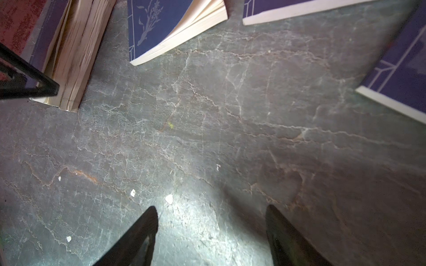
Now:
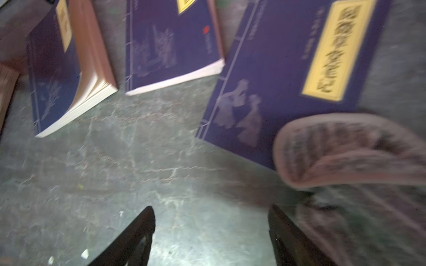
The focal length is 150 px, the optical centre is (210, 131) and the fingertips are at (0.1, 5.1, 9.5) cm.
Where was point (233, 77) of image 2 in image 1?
out of view
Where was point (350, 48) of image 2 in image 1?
out of view
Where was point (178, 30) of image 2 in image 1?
out of view
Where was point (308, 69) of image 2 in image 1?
out of view
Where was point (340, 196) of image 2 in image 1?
out of view
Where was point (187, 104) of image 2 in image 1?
[339, 41]
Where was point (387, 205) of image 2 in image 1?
out of view
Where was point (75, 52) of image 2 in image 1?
out of view
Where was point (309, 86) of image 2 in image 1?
out of view
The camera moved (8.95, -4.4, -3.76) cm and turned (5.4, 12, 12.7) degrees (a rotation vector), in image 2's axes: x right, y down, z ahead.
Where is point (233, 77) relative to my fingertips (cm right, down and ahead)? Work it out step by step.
In image 1: out of view, so can't triangulate
Depth ≈ 17.1 cm
Right of the camera ≈ 2.6 cm
Down from the camera ≈ -5.7 cm
Offset = (right, down, depth) - fingertips = (2.6, -5.7, 17.1) - (0.1, 5.1, 9.5) = (2.5, -10.8, 7.6) cm
Between the fingers? no
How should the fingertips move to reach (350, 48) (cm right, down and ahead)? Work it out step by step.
In image 1: out of view, so can't triangulate
Depth ≈ 14.3 cm
Right of the camera ≈ 13.5 cm
Down from the camera ≈ -7.4 cm
Offset = (right, down, depth) - fingertips = (13.5, -7.4, 14.3) - (0.1, 5.1, 9.5) = (13.4, -12.5, 4.8) cm
Between the fingers? no
